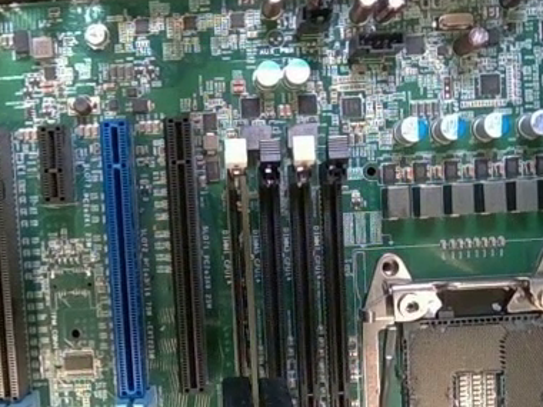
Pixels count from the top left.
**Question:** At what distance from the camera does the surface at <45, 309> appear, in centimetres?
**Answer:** The depth is 18.4 cm.

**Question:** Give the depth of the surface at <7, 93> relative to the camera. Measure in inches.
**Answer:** Roughly 7.2 in.

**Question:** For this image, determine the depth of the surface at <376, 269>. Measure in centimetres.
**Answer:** Roughly 19.2 cm from the viewpoint.

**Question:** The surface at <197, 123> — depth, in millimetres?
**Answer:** 189 mm, roughly.

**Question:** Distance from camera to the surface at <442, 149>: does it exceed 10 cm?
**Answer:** yes

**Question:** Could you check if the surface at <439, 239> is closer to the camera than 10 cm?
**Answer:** no

